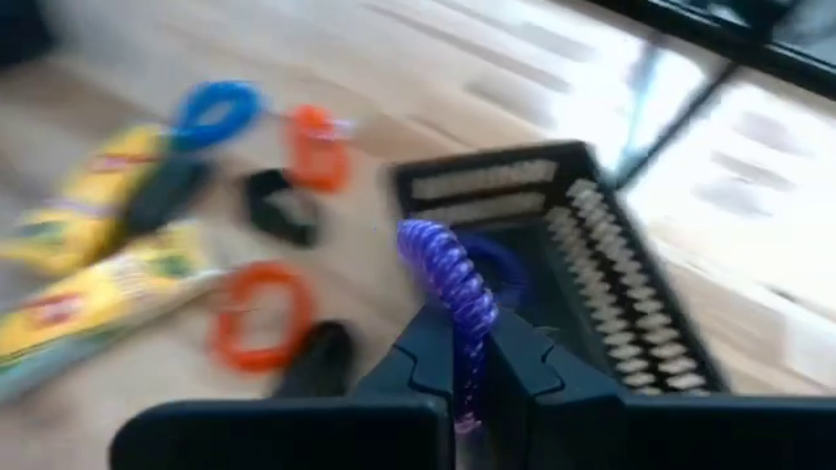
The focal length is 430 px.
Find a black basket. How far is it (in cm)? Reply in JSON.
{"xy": [529, 195], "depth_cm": 24.6}
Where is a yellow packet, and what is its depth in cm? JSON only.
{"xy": [65, 234], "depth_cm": 20.6}
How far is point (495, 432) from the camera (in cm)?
7.6
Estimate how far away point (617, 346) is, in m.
0.216
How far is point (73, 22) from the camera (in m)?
0.302
